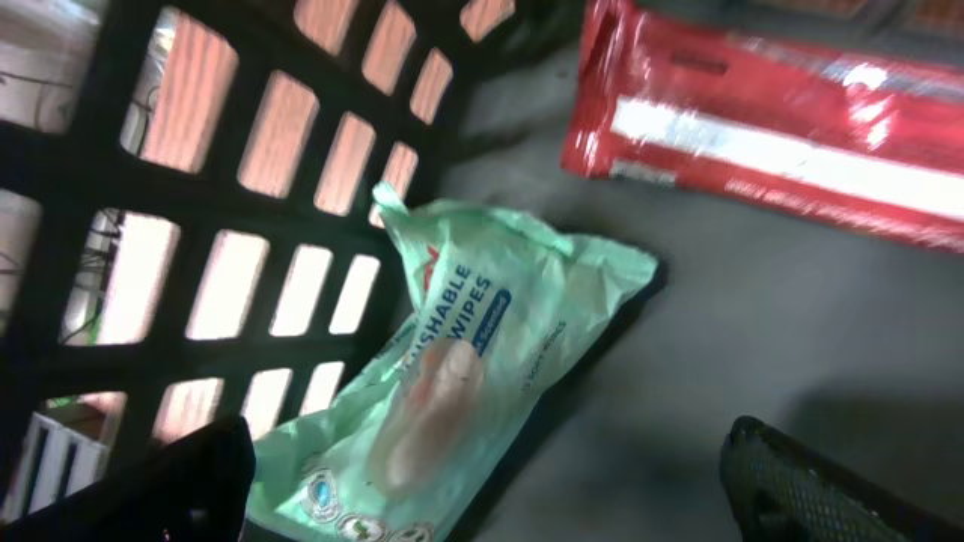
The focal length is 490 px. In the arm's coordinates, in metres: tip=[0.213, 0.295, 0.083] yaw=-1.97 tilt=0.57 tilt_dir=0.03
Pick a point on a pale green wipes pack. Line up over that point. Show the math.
Pale green wipes pack: pixel (454, 378)
Spot straight below the gripper: (517, 407)
Gap right in the picture ≈ -0.014 m
Gap up in the picture ≈ 0.008 m
Picture right, in the arm's axes = (cos(yaw), sin(yaw)) = (cos(-1.97), sin(-1.97)) = (-0.389, -0.921)
Picture up, in the arm's axes = (-sin(yaw), cos(yaw)) = (0.921, -0.389)
Move = gap right × picture right + gap up × picture up = -0.014 × (-0.389, -0.921) + 0.008 × (0.921, -0.389) = (0.013, 0.010) m
New position = tip + move = (0.213, 0.295) + (0.013, 0.010) = (0.226, 0.305) m
Length of the move = √(0.013² + 0.010²) = 0.016 m
Lined up already (within 0.02 m)? 0.016 < 0.02, so yes
